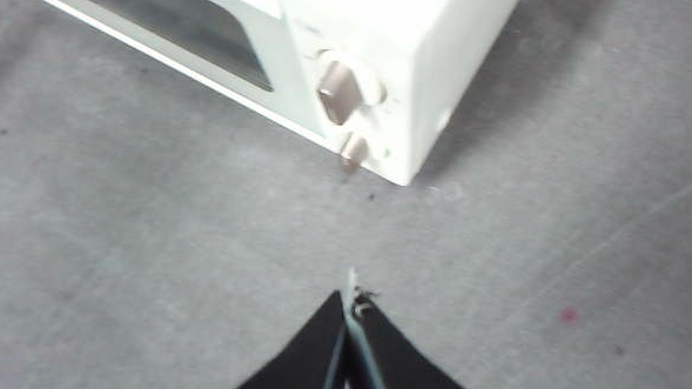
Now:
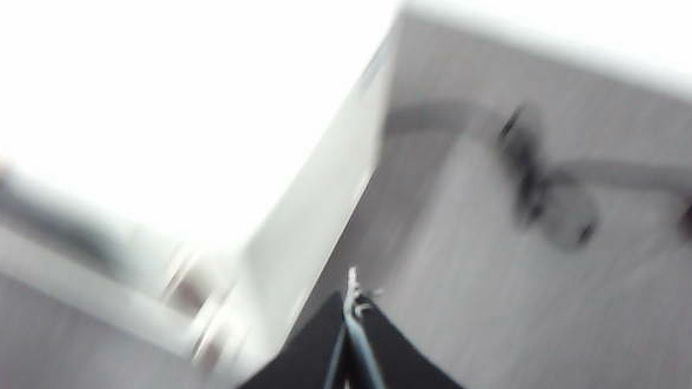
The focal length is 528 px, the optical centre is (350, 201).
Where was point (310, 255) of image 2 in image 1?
[461, 67]
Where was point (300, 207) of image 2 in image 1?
[469, 0]
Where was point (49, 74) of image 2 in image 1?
out of view
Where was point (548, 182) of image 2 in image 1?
out of view
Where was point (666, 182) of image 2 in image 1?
out of view
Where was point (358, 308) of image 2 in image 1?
on the gripper
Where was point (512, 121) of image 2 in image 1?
out of view
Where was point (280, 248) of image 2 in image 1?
[441, 53]
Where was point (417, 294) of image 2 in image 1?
[573, 121]
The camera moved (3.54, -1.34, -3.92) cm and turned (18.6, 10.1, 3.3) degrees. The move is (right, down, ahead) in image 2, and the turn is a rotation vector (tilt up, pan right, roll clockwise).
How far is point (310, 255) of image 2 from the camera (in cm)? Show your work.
In image 1: (461, 67)
Lens distortion: small
Without the rotation = (461, 67) rotated by (-18.6, -10.1, -3.3) degrees = (361, 239)
Disparity in x = 361 - 310 = 51 px
Pixels from centre = 361 - 350 = 11 px
Depth = (focal length × move right - pixels from centre × move ahead) / disparity = (528 × 3.54 - 11 × (-3.92)) / 51 = (1869.12 - (-43.12)) / 51 = 1912.24 / 51 = 37.5 cm
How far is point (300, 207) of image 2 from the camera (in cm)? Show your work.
In image 1: (469, 0)
Lens distortion: small
Without the rotation = (469, 0) rotated by (-18.6, -10.1, -3.3) degrees = (363, 180)
Disparity in x = 363 - 300 = 63 px
Pixels from centre = 363 - 350 = 13 px
Depth = (focal length × move right - pixels from centre × move ahead) / disparity = (528 × 3.54 - 13 × (-3.92)) / 63 = (1869.12 - (-50.96)) / 63 = 1920.08 / 63 = 30.5 cm
